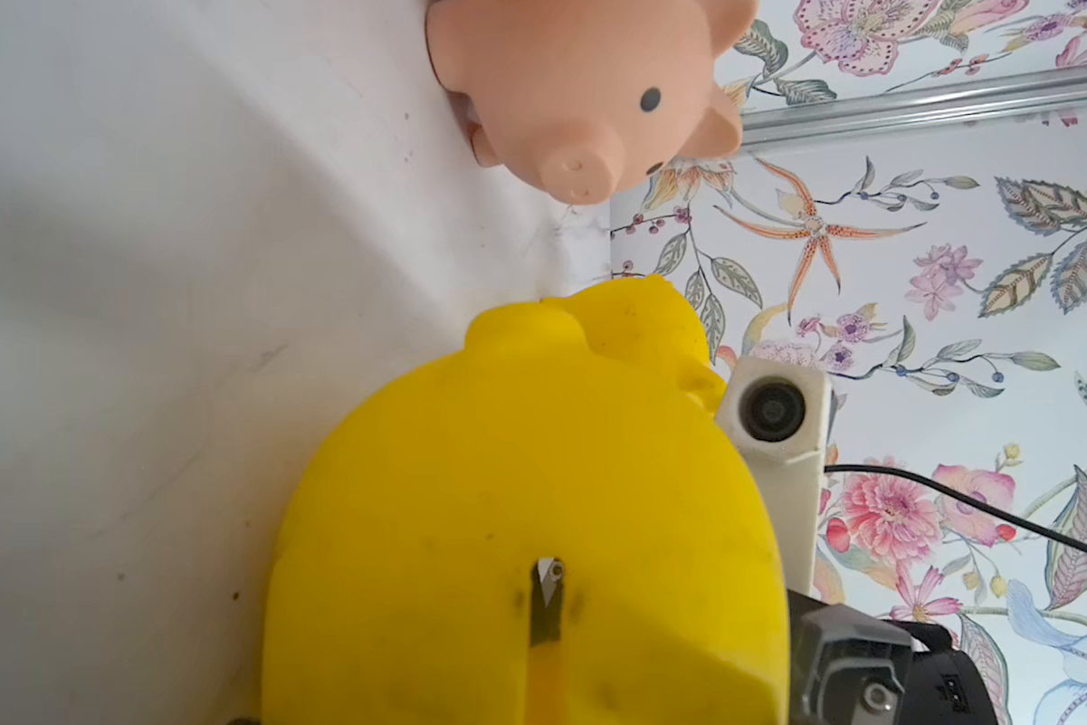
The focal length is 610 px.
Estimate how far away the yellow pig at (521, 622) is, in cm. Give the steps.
Real size: about 7.4 cm
Edges: (263, 622), (786, 622)
Size in pixels = 786 - 263 = 523 px
Distance from the camera = focal length * real size / size in pixels = 610 * 7.4 / 523 = 8.6 cm
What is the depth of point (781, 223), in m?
0.82
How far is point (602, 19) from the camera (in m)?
0.19
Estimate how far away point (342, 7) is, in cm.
15.6
